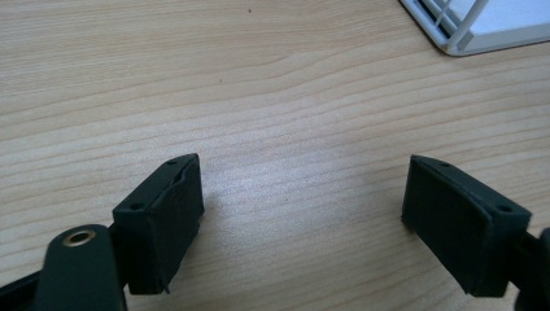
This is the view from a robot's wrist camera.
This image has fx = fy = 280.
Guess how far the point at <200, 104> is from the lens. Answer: 12.8 centimeters.
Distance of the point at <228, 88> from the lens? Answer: 13.2 centimeters.
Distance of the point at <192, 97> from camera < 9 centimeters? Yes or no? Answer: No.
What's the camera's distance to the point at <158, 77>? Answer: 13.6 centimeters.
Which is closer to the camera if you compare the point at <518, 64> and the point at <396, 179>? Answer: The point at <396, 179>.
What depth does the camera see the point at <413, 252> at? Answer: 9.6 centimeters.
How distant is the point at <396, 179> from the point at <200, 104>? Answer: 8.9 centimeters.
